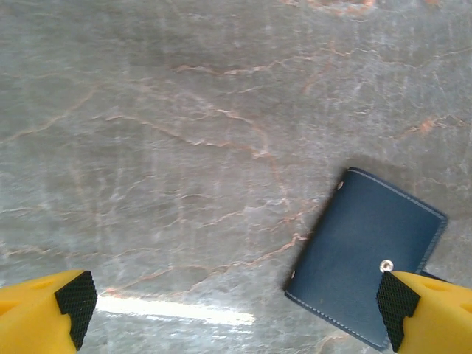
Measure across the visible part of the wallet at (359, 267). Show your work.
Physical span ≈ 10.5 cm
Opposite edges: (332, 323), (399, 189)
Span in the image = √((399 − 332)² + (323 − 189)²) = 150 px
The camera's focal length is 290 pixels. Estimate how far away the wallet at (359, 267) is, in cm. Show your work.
Depth = focal length × physical span / span in the image = 290 × 10.5 / 150 = 20.3 cm
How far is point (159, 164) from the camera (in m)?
0.167
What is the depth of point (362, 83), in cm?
21.5
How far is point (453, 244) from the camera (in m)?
0.276
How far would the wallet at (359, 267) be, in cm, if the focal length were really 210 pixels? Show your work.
Depth = focal length × physical span / span in the image = 210 × 10.5 / 150 = 14.7 cm
